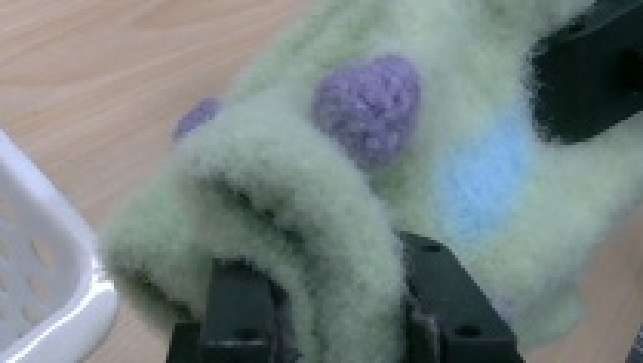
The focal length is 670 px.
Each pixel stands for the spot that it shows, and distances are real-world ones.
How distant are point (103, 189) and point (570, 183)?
167 mm

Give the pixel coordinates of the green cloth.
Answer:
[346,318]

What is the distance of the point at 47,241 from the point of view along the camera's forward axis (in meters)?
0.137

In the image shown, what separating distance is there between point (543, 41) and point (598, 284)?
0.691 ft

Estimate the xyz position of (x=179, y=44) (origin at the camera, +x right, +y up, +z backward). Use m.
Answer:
(-0.065, 0.062, -0.306)

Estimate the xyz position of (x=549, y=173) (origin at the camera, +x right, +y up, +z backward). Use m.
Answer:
(0.044, 0.001, -0.134)

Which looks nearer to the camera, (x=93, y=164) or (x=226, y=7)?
(x=93, y=164)

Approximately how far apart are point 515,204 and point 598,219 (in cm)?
1.9

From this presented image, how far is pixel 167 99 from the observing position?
0.282 meters

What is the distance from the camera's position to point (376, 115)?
86 mm

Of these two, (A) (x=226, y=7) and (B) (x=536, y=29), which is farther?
(A) (x=226, y=7)

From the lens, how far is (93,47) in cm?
28.4

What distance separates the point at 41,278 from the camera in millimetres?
147

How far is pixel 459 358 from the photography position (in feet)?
0.224

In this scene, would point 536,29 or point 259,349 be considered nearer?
point 259,349

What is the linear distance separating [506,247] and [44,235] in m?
0.093

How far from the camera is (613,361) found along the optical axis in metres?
0.282

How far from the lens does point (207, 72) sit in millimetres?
301
